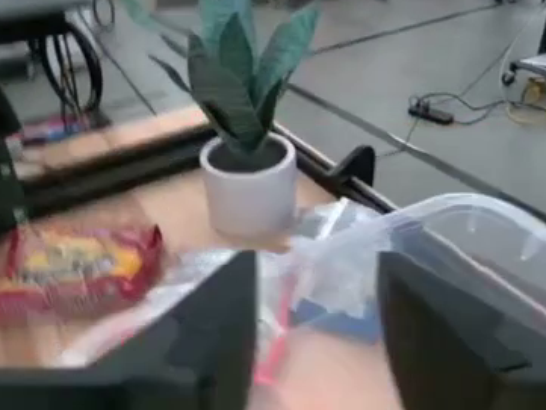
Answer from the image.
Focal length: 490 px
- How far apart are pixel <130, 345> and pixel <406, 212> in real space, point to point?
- Somewhere around 23.9 cm.
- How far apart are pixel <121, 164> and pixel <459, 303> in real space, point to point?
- Somewhere around 58.4 cm.
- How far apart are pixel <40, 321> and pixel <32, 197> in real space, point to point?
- Somewhere around 18.4 cm.
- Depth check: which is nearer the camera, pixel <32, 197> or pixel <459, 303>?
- Pixel <459, 303> is in front.
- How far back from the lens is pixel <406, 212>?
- Roughly 28.5 cm from the viewpoint.
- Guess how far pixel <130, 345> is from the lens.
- About 6.6 cm from the camera.
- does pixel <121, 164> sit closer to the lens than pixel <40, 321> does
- No
